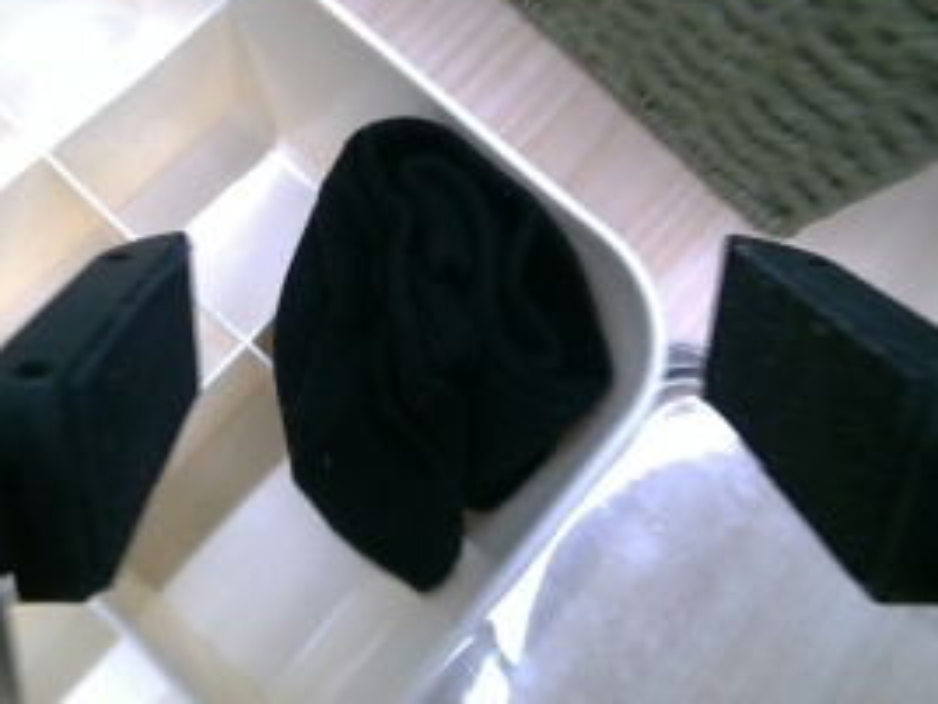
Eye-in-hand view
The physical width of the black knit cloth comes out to 6.4 cm.
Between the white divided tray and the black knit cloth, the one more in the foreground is the black knit cloth.
